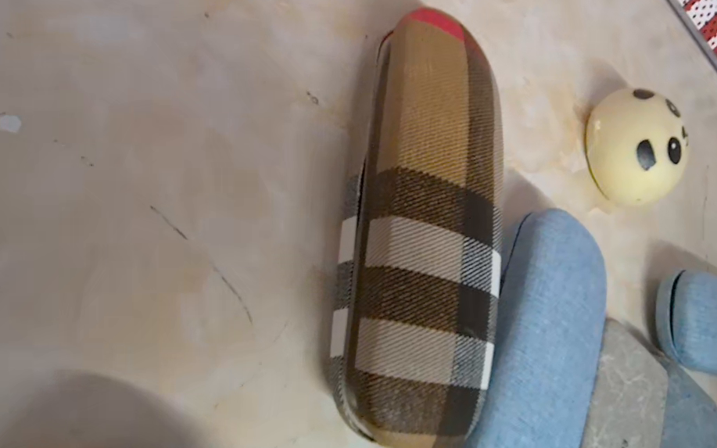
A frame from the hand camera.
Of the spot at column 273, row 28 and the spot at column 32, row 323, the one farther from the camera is the spot at column 273, row 28.
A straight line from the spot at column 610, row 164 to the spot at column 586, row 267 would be 9.4 centimetres long.
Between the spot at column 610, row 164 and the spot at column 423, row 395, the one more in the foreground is the spot at column 423, row 395.
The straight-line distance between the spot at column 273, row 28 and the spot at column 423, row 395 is 13.7 centimetres.
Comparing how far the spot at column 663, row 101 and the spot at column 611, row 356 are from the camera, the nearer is the spot at column 611, row 356.
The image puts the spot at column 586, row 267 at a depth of 23.9 centimetres.
